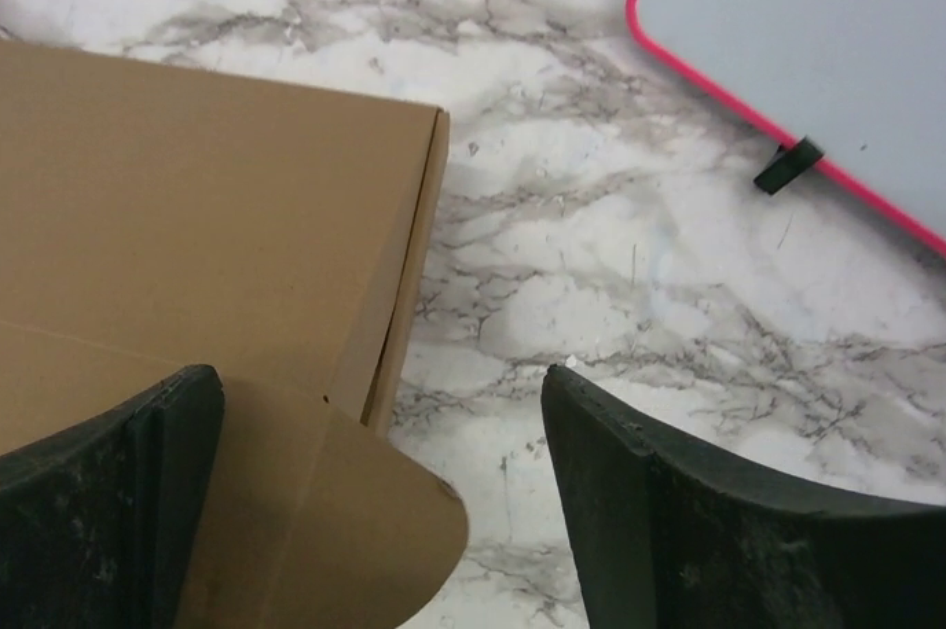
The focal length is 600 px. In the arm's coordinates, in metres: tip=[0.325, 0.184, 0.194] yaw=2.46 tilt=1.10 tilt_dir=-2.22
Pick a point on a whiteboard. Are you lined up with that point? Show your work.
Whiteboard: pixel (836, 51)
Where the gripper would land if it went straight down: (420, 410)
Error right in the picture ≈ 0.204 m
Error up in the picture ≈ 0.161 m
Picture right, in the arm's axes = (cos(yaw), sin(yaw)) = (cos(2.46), sin(2.46)) = (-0.777, 0.630)
Picture up, in the arm's axes = (-sin(yaw), cos(yaw)) = (-0.630, -0.777)
Move = error right × picture right + error up × picture up = 0.204 × (-0.777, 0.630) + 0.161 × (-0.630, -0.777) = (-0.260, 0.003) m
Target = tip + move = (0.325, 0.184) + (-0.260, 0.003) = (0.065, 0.187) m
Length of the move = √((-0.260)² + 0.003²) = 0.260 m
Lined up (within 0.02 m)? 0.260 ≥ 0.02, so no
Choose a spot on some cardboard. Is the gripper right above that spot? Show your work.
Cardboard: pixel (103, 220)
Where the gripper would land if it went straight down: (420, 410)
Error right in the picture ≈ -0.102 m
Error up in the picture ≈ 0.061 m
Picture right, in the arm's axes = (cos(yaw), sin(yaw)) = (cos(2.46), sin(2.46)) = (-0.777, 0.630)
Picture up, in the arm's axes = (-sin(yaw), cos(yaw)) = (-0.630, -0.777)
Move = error right × picture right + error up × picture up = -0.102 × (-0.777, 0.630) + 0.061 × (-0.630, -0.777) = (0.041, -0.112) m
Target = tip + move = (0.325, 0.184) + (0.041, -0.112) = (0.366, 0.072) m
Length of the move = √(0.041² + (-0.112)²) = 0.119 m
Lined up (within 0.02 m)? 0.119 ≥ 0.02, so no
